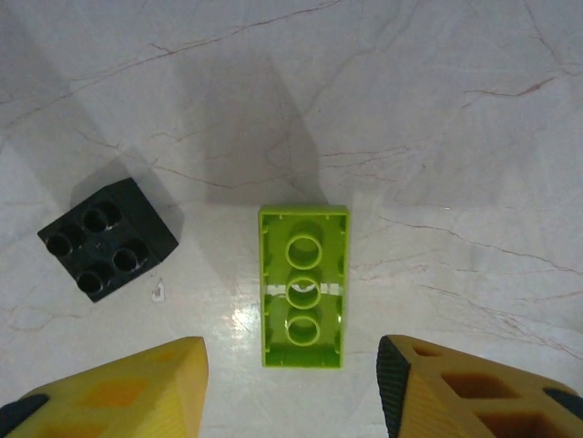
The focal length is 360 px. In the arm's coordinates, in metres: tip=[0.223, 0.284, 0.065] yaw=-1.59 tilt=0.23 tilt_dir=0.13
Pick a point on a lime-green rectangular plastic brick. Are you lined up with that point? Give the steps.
Lime-green rectangular plastic brick: pixel (303, 286)
Where the gripper would land: (296, 289)
Gap right in the picture ≈ 0.003 m
Gap up in the picture ≈ 0.000 m
Picture right, in the arm's axes = (cos(yaw), sin(yaw)) = (cos(-1.59), sin(-1.59)) = (-0.019, -1.000)
Picture up, in the arm's axes = (-sin(yaw), cos(yaw)) = (1.000, -0.019)
Move = gap right × picture right + gap up × picture up = 0.003 × (-0.019, -1.000) + 0.000 × (1.000, -0.019) = (0.000, -0.003) m
Target = tip + move = (0.223, 0.284) + (0.000, -0.003) = (0.223, 0.281) m
Distance to move = √(0.000² + (-0.003)²) = 0.003 m
Lined up (within 0.02 m)? 0.003 < 0.02, so yes
